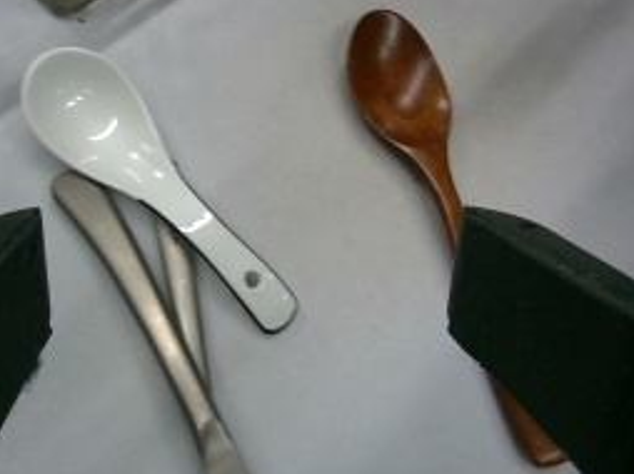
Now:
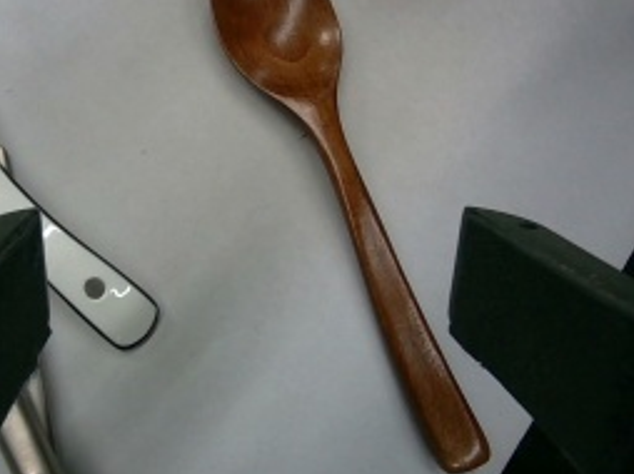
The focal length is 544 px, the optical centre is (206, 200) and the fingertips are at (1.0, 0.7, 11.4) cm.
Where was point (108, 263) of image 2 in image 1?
[263, 261]
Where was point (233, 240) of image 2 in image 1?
[357, 256]
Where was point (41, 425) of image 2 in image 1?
[207, 383]
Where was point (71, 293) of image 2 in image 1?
[235, 281]
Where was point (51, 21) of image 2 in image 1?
[213, 68]
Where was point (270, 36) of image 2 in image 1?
[392, 98]
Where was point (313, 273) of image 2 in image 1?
[422, 290]
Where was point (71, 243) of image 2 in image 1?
[236, 241]
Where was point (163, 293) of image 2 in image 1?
[300, 291]
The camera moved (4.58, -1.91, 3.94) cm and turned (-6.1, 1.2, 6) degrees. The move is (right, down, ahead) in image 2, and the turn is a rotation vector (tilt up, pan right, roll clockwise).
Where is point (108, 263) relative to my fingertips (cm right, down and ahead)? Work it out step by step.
Match in image 1: (263, 261)
Lens distortion: small
Corrected for the turn = (263, 261) rotated by (6.1, -1.2, -6) degrees = (254, 197)
Shift in x = 254 - 108 = 146 px
Pixels from centre = 254 - 206 = 48 px
Depth = (focal length * move right - pixels from centre * move ahead) / shift = (544 * 4.58 - 48 * 3.94) / 146 = (2491.52 - 189.12) / 146 = 2302.4 / 146 = 15.8 cm
Right of the camera = (x - centre x) * depth / focal length = (108 - 206) * 15.8 / 544 = -2.8 cm
Down from the camera = (y - centre y) * depth / focal length = (263 - 200) * 15.8 / 544 = 1.8 cm
From the fingertips = (right, down, depth) - fingertips = (-2.8, 1.8, 15.8) - (1.0, 0.7, 11.4) = (-3.8, 1.1, 4.4) cm
Is that point where the fingertips would close? no
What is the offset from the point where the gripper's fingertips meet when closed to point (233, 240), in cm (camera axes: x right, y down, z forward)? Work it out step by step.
Match in image 1: (357, 256)
Lens distortion: small
Corrected for the turn = (357, 256) rotated by (6.1, -1.2, -6) degrees = (346, 183)
Shift in x = 346 - 233 = 113 px
Pixels from centre = 346 - 206 = 140 px
Depth = (focal length * move right - pixels from centre * move ahead) / shift = (544 * 4.58 - 140 * 3.94) / 113 = (2491.52 - 551.6) / 113 = 1939.92 / 113 = 17.2 cm
Right of the camera = (x - centre x) * depth / focal length = (233 - 206) * 17.2 / 544 = 0.9 cm
Down from the camera = (y - centre y) * depth / focal length = (240 - 200) * 17.2 / 544 = 1.3 cm
From the fingertips = (right, down, depth) - fingertips = (0.9, 1.3, 17.2) - (1.0, 0.7, 11.4) = (-0.1, 0.6, 5.8) cm
Is that point where the fingertips would close? no
